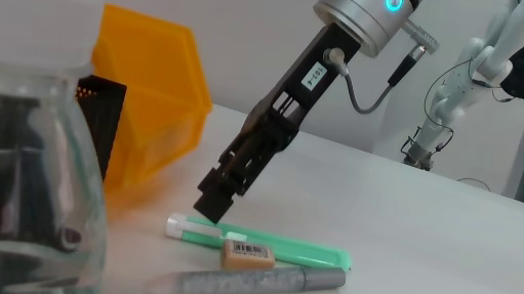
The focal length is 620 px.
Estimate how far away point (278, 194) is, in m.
0.546
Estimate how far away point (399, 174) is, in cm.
70.1
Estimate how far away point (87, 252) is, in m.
0.148
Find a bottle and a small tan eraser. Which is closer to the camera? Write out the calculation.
Bottle: pixel (53, 227), depth ≈ 14.2 cm
Small tan eraser: pixel (240, 255), depth ≈ 40.0 cm
Depths: 14.2 < 40.0
Answer: bottle
